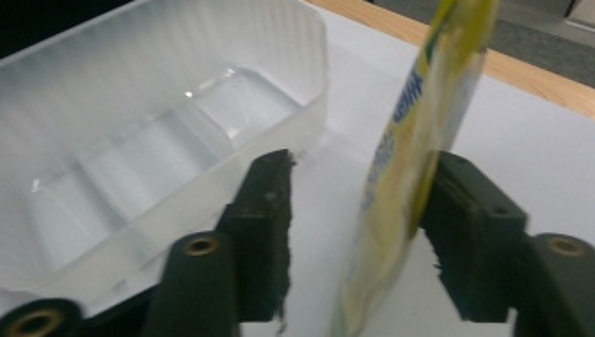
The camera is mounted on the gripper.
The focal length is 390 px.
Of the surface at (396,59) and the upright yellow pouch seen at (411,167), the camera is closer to the upright yellow pouch seen at (411,167).
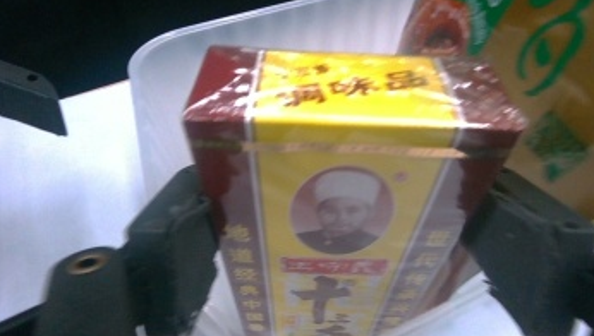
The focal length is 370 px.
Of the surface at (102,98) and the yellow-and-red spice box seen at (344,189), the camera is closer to the yellow-and-red spice box seen at (344,189).
